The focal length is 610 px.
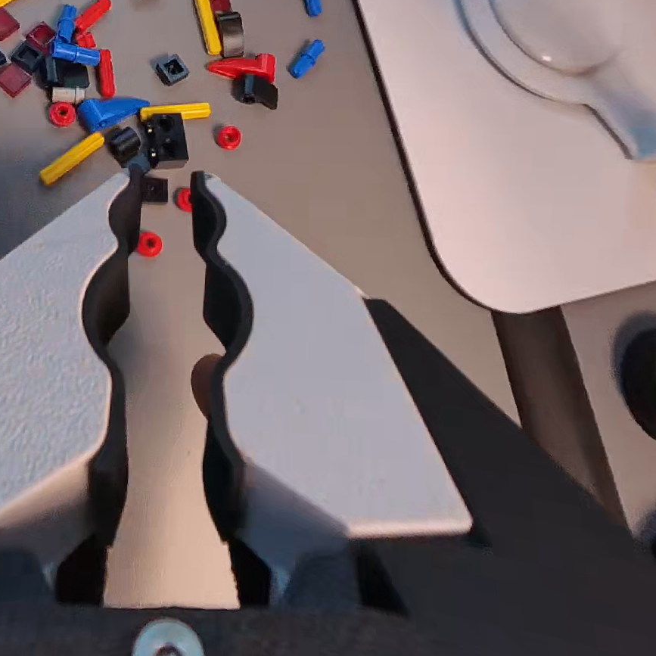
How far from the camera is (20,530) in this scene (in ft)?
0.204

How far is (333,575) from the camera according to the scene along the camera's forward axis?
6.5 cm

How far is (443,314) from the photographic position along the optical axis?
22.5 centimetres

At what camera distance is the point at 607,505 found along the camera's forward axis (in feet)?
0.811

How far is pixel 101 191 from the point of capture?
110 mm

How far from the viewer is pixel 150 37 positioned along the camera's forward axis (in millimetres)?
183

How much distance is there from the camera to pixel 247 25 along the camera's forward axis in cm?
20.1
